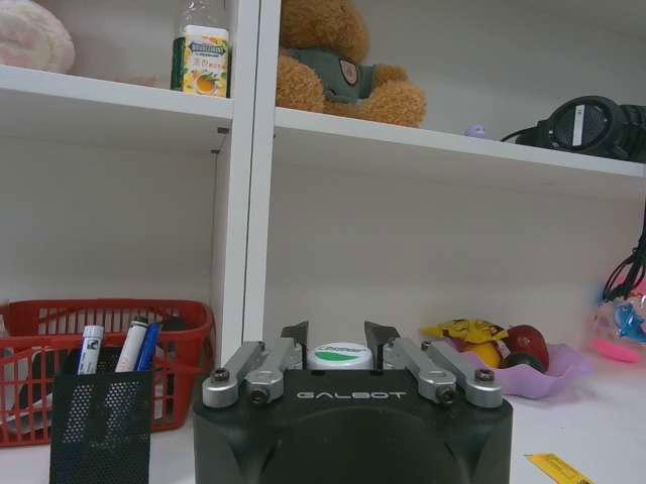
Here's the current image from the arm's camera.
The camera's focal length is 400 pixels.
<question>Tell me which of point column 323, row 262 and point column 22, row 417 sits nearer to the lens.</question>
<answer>point column 22, row 417</answer>
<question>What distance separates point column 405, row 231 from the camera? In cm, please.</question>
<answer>68.8 cm</answer>
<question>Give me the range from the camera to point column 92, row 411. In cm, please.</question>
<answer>31.0 cm</answer>
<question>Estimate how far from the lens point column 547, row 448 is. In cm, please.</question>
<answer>44.3 cm</answer>
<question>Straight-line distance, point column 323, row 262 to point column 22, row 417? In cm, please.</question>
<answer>42.2 cm</answer>
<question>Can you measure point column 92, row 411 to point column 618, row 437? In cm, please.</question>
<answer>58.2 cm</answer>
